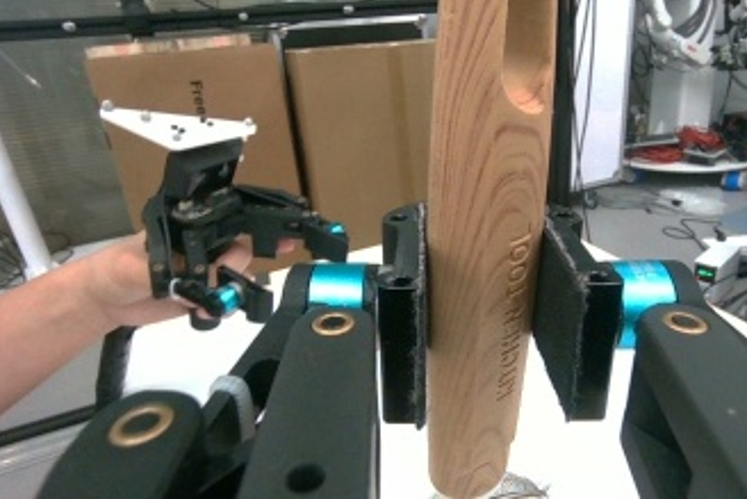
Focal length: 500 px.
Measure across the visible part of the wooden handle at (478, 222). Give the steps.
Physical span: about 2.1 cm
Endpoints: (429, 220), (540, 226)
Apparent span = sqrt((540 - 429)^2 + (226 - 220)^2) = 111 px
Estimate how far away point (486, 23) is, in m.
0.077
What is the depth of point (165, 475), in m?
0.046
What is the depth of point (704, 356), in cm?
6.2
